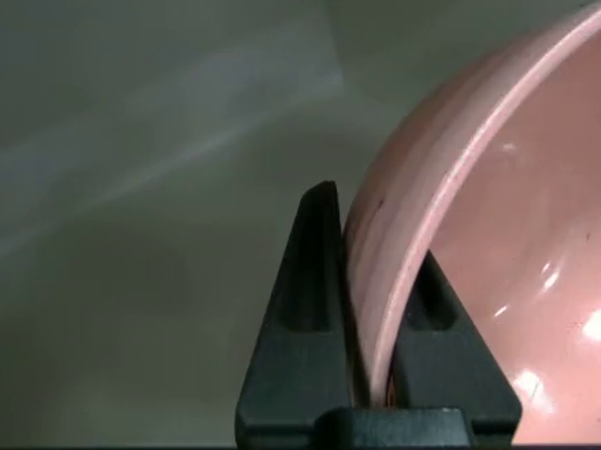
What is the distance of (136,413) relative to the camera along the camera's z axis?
11.85 inches

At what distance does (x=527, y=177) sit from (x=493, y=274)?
0.04 m

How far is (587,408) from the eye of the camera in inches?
6.07

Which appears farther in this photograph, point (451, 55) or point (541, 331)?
point (451, 55)

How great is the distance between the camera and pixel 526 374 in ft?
0.52

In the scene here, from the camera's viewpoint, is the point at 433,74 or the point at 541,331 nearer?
the point at 541,331

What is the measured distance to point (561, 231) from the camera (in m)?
0.16

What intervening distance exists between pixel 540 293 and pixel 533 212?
0.103 ft

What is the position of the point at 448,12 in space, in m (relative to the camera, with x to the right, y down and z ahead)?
(0.130, -0.185, 0.380)

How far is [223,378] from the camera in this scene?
12.13 inches

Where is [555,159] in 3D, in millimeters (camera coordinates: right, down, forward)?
(87, -22, 146)

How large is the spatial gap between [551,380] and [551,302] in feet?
0.09

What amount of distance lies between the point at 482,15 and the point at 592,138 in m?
0.27

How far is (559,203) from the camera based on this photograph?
0.504 ft

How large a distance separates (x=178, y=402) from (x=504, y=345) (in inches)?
8.81

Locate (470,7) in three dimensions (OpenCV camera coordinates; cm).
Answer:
(14.3, -18.3, 36.5)

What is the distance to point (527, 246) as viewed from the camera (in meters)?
0.16

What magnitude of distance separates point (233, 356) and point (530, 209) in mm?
233

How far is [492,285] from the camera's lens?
0.517ft

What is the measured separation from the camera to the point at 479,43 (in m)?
0.36

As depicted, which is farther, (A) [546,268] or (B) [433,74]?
(B) [433,74]
